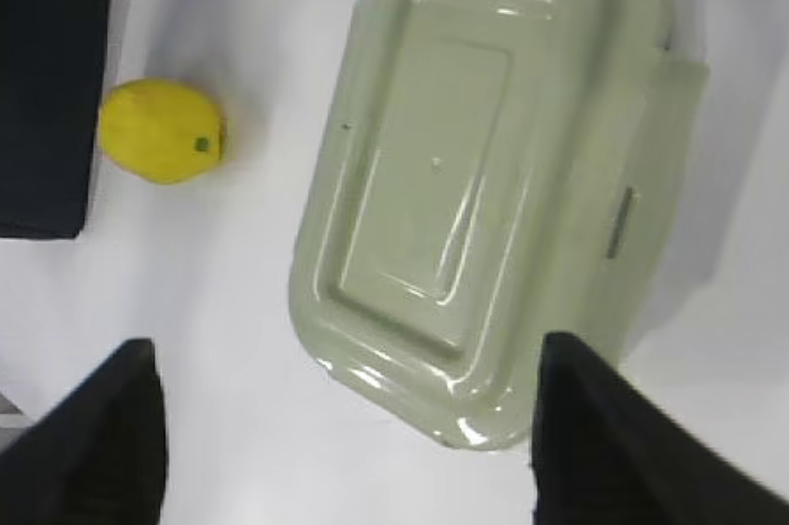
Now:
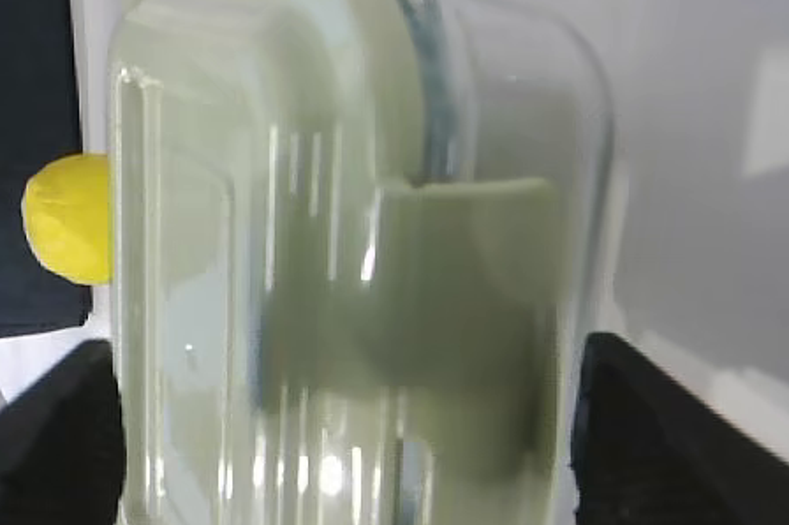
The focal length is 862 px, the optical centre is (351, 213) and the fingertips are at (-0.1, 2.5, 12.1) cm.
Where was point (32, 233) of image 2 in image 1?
[110, 131]
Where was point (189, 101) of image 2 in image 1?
[473, 9]
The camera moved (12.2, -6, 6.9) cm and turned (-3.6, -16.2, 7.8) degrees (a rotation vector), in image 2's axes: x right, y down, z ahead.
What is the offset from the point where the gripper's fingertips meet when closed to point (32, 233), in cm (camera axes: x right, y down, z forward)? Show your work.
In image 1: (110, 131)
Lens distortion: small
Without the rotation = (110, 131) rotated by (3.6, 16.2, -7.8) degrees = (346, 96)
Shift in x = 346 - 32 = 314 px
Pixels from centre = 346 - 351 = -5 px
Depth = (focal length * move right - pixels from centre * move ahead) / shift = (862 * 12.2 - (-5) * 6.9) / 314 = (10516.4 - (-34.5)) / 314 = 10550.9 / 314 = 33.6 cm
Right of the camera = (x - centre x) * depth / focal length = (32 - 351) * 33.6 / 862 = -12.4 cm
Down from the camera = (y - centre y) * depth / focal length = (233 - 213) * 33.6 / 862 = 0.8 cm
Offset = (right, down, depth) - fingertips = (-12.4, 0.8, 33.6) - (-0.1, 2.5, 12.1) = (-12.3, -1.7, 21.5) cm
Between the fingers? no
